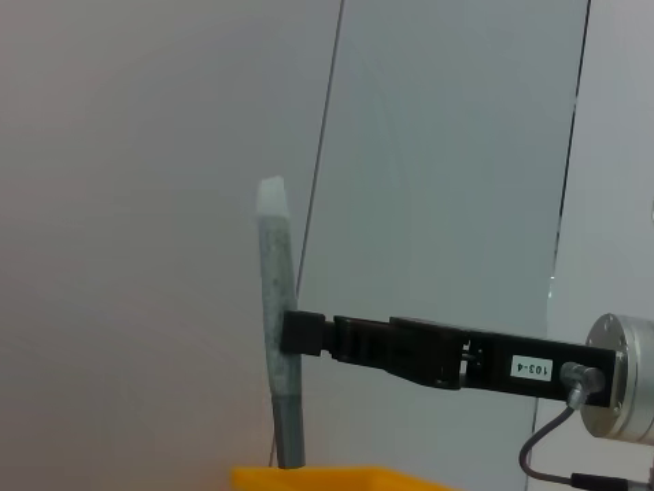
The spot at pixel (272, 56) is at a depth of 58.0cm.
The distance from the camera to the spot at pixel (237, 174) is 56.0cm.
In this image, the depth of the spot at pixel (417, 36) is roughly 70.5cm.
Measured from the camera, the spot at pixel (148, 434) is 51.4cm away.
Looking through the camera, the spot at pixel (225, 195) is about 55.3cm away.
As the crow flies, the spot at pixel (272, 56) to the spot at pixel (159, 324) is 20.1cm.
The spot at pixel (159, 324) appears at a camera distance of 51.8cm.
